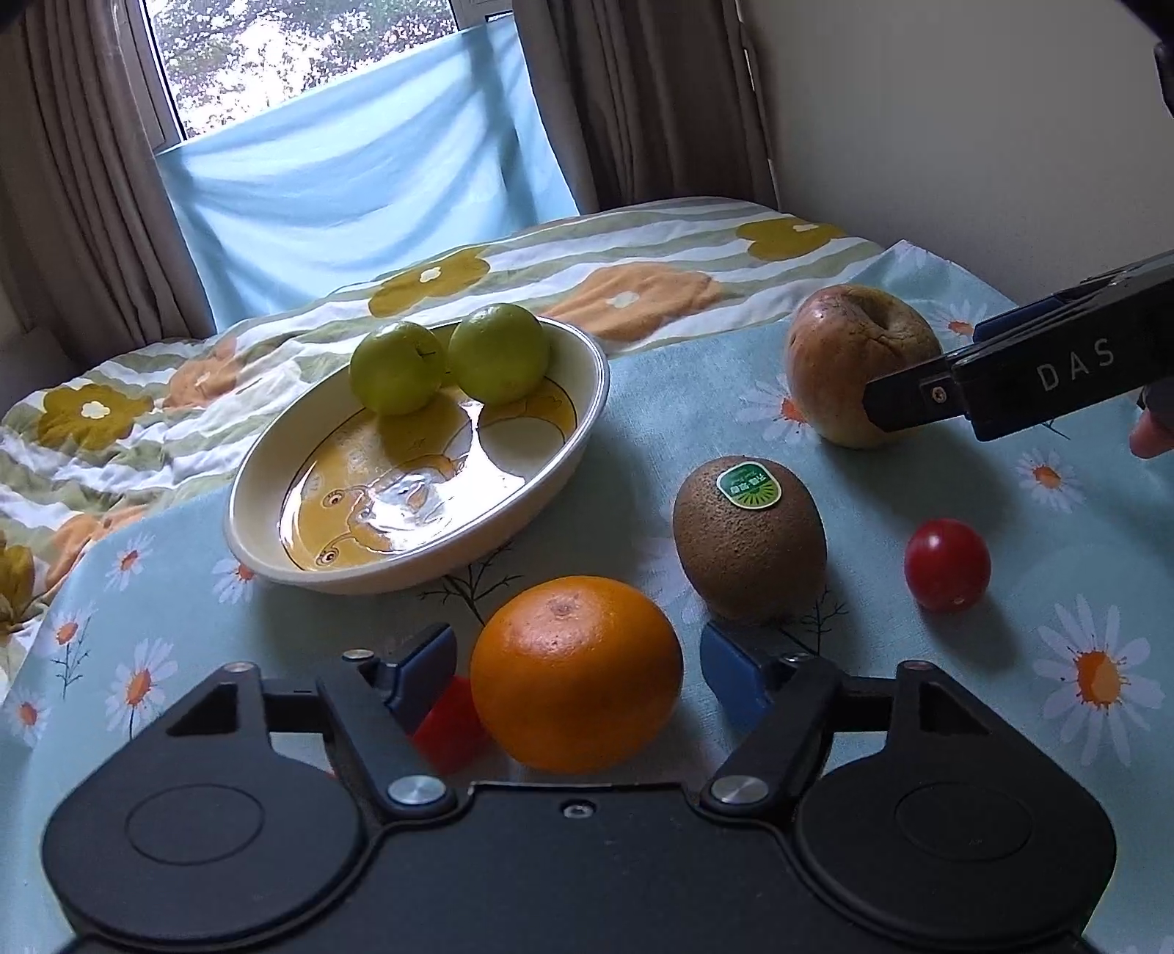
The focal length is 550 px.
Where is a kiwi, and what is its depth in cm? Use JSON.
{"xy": [749, 544], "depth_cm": 15.6}
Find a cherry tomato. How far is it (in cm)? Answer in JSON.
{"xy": [947, 566], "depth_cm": 14.3}
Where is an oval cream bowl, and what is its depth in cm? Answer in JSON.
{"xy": [265, 470], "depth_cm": 26.0}
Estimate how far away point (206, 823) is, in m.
0.046
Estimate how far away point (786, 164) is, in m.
1.089
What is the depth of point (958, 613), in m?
0.151
